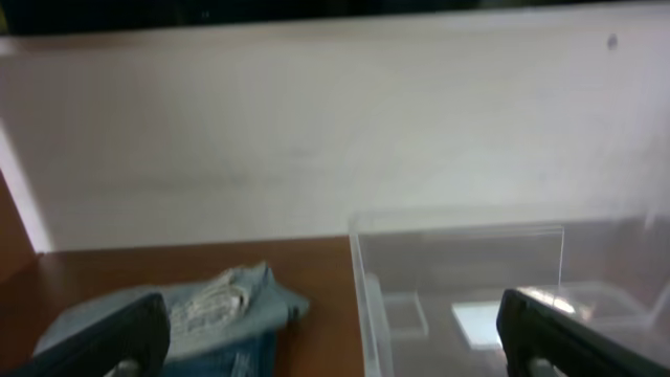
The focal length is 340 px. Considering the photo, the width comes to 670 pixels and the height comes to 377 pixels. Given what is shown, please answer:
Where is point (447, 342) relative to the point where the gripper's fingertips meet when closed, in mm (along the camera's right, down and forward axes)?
(137, 152, 315)

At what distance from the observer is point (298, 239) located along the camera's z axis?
67.4cm

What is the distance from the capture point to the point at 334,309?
48.0 centimetres

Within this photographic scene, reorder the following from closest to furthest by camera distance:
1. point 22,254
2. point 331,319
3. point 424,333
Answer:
1. point 424,333
2. point 331,319
3. point 22,254

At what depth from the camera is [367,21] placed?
1.774ft

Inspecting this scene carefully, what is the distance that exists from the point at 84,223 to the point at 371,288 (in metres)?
0.611

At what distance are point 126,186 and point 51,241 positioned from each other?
0.206 m

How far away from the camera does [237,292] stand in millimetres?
352

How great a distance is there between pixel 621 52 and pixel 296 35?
21.38 inches

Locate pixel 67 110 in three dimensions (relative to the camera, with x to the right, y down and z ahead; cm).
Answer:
(-46.1, -13.6, 58.0)

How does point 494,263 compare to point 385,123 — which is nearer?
point 494,263

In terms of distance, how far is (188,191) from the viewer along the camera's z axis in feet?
2.085

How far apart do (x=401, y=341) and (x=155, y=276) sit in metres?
0.421

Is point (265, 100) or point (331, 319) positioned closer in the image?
point (331, 319)

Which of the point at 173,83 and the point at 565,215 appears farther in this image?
the point at 565,215

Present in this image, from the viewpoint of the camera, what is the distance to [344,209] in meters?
0.656

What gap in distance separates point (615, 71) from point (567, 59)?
0.292 ft

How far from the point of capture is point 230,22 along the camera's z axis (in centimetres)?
56.1

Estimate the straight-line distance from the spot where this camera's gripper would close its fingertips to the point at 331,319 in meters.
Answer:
0.392

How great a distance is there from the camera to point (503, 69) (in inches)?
22.43

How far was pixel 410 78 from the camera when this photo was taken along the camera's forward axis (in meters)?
0.571

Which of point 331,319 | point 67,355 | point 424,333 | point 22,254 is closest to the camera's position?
point 67,355

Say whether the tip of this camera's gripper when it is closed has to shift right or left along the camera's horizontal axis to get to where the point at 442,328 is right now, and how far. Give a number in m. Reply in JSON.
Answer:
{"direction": "right", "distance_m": 0.138}

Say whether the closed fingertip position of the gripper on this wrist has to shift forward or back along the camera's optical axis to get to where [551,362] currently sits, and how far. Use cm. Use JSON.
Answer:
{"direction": "back", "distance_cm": 2.1}

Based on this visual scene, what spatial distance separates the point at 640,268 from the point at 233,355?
24.15 inches

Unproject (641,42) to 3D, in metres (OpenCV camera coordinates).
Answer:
(0.509, -0.244, 0.560)

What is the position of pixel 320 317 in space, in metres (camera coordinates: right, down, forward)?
(-0.019, 0.176, 0.465)
